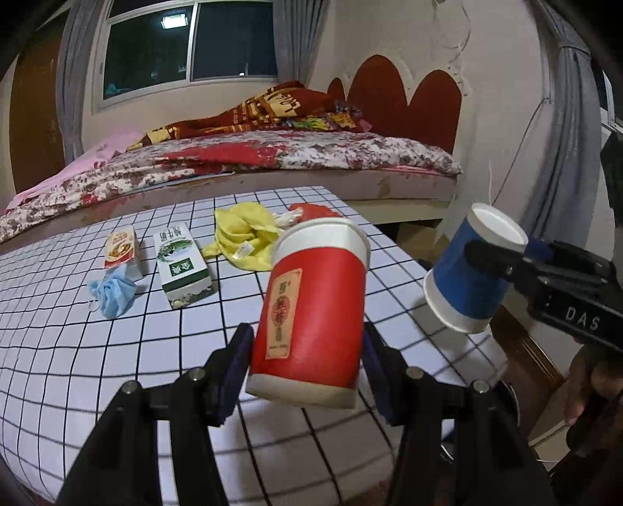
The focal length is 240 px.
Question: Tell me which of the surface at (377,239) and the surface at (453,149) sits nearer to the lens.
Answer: the surface at (377,239)

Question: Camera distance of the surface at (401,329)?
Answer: 21.3 cm

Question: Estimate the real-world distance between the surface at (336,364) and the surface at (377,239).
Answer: 29.3 cm

